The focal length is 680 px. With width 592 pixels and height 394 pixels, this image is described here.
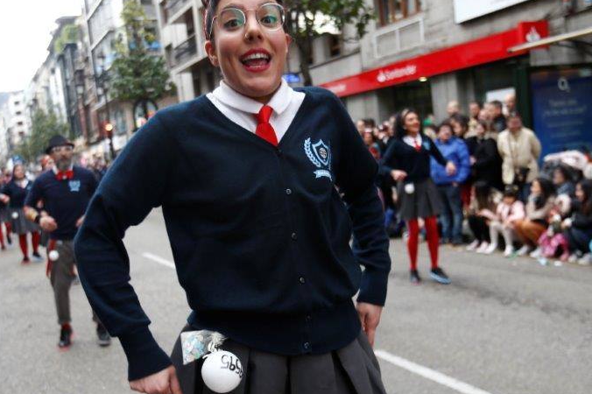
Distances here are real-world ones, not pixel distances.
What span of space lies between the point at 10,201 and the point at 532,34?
37.8 ft

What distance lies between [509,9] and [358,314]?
1535cm

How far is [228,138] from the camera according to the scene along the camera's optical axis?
1867 mm

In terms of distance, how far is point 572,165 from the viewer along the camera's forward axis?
959 centimetres

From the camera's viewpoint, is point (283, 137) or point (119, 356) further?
point (119, 356)

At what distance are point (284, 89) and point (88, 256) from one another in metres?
0.73

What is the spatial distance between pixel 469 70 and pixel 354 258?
16572 millimetres

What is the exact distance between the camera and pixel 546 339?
5.45 m

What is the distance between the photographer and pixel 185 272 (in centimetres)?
189

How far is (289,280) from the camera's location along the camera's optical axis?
1.85m

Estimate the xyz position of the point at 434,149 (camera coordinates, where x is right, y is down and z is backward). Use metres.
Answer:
(1.58, -0.54, -7.81)

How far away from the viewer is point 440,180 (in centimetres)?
1072

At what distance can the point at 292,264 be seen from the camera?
185cm

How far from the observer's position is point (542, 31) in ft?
48.7

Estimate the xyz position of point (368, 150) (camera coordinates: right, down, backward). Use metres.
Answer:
(0.24, -0.16, -2.27)

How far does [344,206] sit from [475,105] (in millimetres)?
9871

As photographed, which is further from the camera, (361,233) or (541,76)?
(541,76)

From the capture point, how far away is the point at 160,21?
45448 millimetres

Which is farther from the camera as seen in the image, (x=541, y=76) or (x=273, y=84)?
(x=541, y=76)

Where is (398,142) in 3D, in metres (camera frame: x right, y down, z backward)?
(1.14, -0.61, -7.65)

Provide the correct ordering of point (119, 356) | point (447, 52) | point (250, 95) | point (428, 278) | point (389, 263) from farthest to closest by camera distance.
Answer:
1. point (447, 52)
2. point (428, 278)
3. point (119, 356)
4. point (389, 263)
5. point (250, 95)

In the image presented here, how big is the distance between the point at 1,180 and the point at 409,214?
11738 millimetres

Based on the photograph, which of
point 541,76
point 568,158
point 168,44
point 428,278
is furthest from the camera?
point 168,44
